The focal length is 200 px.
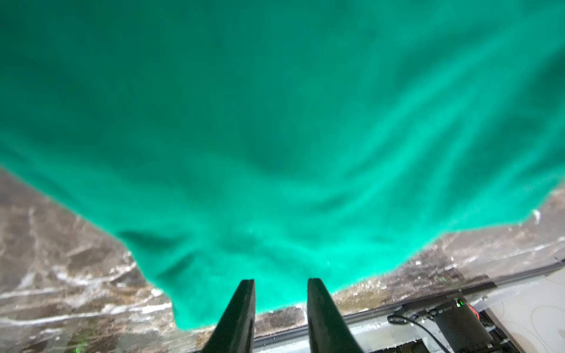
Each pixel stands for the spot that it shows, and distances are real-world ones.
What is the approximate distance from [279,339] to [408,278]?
215 mm

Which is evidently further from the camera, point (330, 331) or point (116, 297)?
point (116, 297)

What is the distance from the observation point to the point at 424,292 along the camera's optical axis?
1.068ft

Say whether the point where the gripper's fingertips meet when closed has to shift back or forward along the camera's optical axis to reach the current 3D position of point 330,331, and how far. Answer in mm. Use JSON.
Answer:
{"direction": "back", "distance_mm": 33}

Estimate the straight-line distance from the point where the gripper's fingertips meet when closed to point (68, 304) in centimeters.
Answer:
15.9

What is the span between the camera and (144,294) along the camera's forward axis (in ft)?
0.493

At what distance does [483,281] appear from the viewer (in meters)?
0.364

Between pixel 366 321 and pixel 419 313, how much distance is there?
9.6 cm

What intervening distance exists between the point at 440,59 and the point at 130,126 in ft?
0.394

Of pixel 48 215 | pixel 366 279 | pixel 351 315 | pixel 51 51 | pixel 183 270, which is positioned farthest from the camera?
pixel 351 315

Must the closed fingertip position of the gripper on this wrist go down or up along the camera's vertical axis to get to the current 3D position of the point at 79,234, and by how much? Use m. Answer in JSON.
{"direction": "up", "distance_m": 0.023}

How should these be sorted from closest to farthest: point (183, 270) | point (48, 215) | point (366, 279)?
point (48, 215), point (183, 270), point (366, 279)

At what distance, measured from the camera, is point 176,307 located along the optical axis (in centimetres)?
15.3

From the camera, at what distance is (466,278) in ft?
1.067

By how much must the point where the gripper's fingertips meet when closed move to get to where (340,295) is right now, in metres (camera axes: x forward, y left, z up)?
(0.152, -0.075, -0.089)

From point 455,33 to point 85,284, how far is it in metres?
0.226

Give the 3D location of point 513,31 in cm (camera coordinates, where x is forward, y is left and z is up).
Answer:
(6.9, -8.2, 4.8)

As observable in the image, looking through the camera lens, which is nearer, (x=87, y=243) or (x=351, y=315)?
(x=87, y=243)

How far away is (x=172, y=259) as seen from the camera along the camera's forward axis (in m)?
0.126

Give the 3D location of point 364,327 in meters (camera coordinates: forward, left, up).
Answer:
(0.379, -0.160, -0.271)

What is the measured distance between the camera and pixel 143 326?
0.186 metres

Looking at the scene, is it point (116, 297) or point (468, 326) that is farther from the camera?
point (468, 326)

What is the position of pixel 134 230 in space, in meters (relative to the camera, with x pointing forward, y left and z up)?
(0.106, 0.078, -0.027)

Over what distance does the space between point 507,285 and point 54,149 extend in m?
0.686

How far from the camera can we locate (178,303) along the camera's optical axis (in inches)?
5.92

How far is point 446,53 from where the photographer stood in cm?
7.2

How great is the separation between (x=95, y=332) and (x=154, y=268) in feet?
0.398
